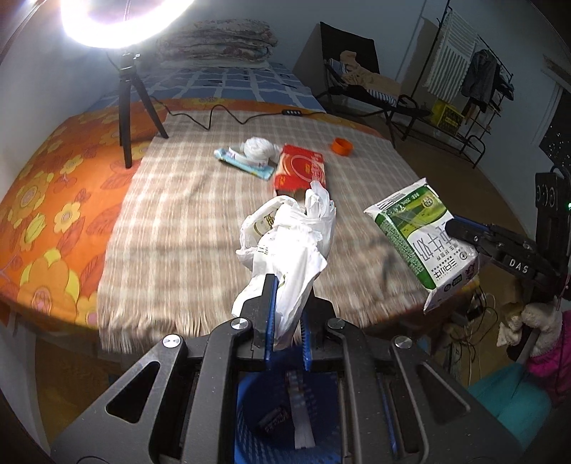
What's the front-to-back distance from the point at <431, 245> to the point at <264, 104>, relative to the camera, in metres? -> 0.408
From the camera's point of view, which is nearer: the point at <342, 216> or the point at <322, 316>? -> point at <322, 316>
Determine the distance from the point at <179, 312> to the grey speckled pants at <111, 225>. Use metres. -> Grey speckled pants not visible.
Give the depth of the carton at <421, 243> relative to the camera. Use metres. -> 0.198
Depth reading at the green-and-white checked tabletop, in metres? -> Green-and-white checked tabletop not found.
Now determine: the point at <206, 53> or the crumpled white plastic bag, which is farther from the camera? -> point at <206, 53>
